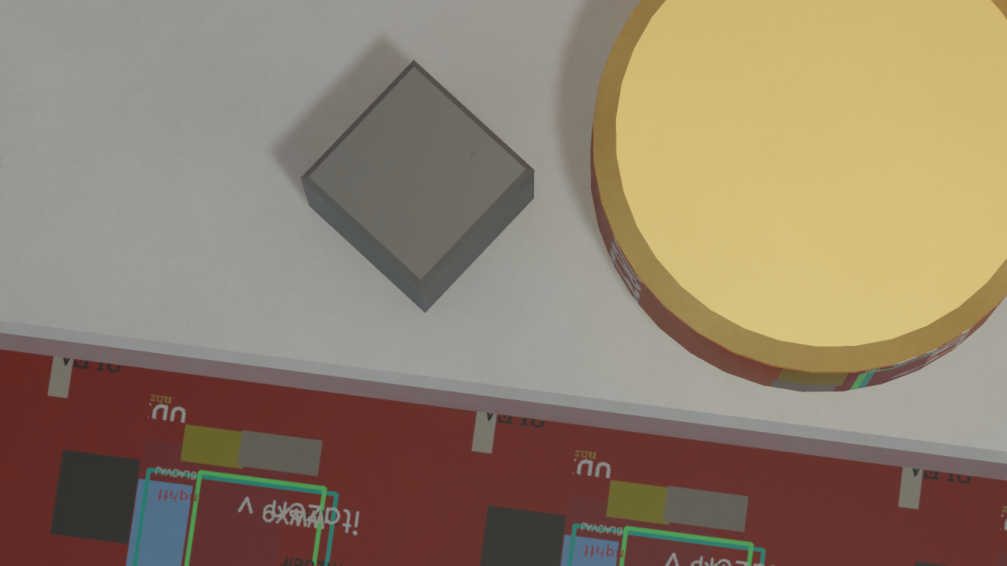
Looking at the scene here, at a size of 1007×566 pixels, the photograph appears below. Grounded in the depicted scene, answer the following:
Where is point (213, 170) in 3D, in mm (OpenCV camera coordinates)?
(-55, -21, 707)

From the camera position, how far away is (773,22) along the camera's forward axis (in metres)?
0.674

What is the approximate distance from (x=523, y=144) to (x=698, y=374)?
55 millimetres

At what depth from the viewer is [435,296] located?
27.39 inches

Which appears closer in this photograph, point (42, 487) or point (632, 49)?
point (632, 49)

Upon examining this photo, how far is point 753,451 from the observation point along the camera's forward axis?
135.7cm

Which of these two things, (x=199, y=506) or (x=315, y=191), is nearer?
(x=315, y=191)

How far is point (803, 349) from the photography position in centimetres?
66.5

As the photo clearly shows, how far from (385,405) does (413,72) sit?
68.7cm

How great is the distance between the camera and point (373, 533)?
1353 millimetres

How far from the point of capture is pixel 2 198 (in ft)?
2.317

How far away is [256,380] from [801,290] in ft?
0.388

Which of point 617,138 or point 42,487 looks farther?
point 42,487

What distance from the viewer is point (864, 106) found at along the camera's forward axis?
0.671 metres

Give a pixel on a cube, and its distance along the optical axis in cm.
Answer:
(419, 185), 67.6 cm

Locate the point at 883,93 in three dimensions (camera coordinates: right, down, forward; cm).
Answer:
(6.8, -3.4, 67.1)

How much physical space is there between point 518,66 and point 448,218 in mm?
48

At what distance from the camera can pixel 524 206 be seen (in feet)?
2.303
